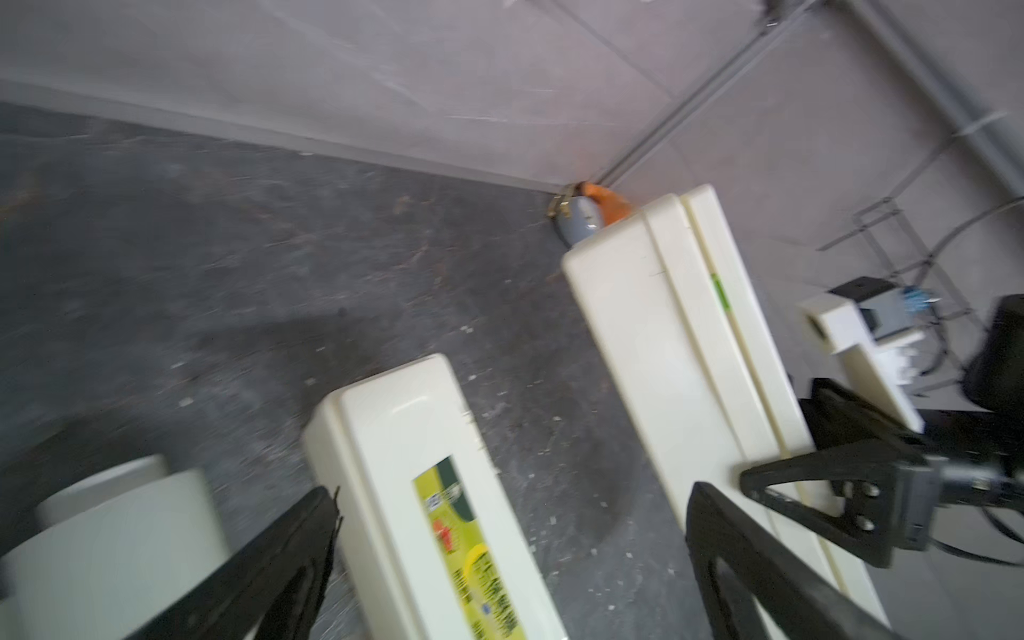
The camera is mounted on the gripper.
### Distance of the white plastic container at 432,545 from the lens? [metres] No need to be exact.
approximately 0.20 metres

